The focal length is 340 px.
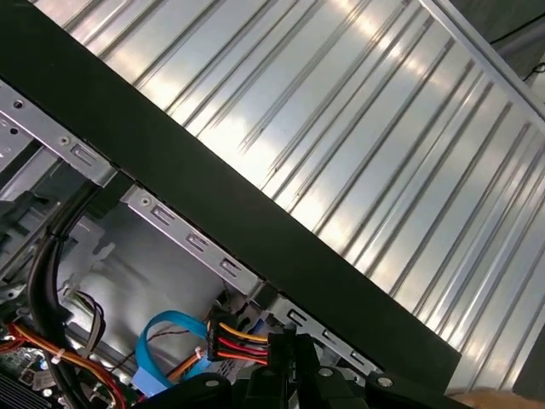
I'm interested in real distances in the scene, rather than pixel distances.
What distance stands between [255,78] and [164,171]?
239mm

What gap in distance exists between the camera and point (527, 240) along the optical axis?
1.494 ft

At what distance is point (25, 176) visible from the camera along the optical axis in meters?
0.16

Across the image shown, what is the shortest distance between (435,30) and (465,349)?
41.3 cm

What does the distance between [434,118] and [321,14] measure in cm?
19.2

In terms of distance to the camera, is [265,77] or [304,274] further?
[265,77]

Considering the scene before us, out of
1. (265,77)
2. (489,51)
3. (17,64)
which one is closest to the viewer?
(17,64)

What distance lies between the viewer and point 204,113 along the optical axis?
35.4 centimetres

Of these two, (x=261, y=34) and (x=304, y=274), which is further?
(x=261, y=34)

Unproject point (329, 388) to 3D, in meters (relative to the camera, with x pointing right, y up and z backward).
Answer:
(0.017, -0.052, -0.097)

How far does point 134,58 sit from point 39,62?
203mm

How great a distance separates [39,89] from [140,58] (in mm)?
210

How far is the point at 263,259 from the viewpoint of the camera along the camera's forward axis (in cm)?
17.8

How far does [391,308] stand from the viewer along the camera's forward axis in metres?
0.20

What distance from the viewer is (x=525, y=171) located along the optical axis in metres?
0.46

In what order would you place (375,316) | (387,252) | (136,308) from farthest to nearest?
1. (387,252)
2. (136,308)
3. (375,316)

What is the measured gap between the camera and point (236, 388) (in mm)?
108

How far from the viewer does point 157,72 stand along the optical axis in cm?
34.4

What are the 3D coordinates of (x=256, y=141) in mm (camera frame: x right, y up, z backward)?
(-17, 72, -367)

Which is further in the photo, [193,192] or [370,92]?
[370,92]

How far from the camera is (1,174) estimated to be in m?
0.16

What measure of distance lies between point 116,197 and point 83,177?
0.04 meters

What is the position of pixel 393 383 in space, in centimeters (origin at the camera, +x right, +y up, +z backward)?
(3.7, -5.4, -10.3)
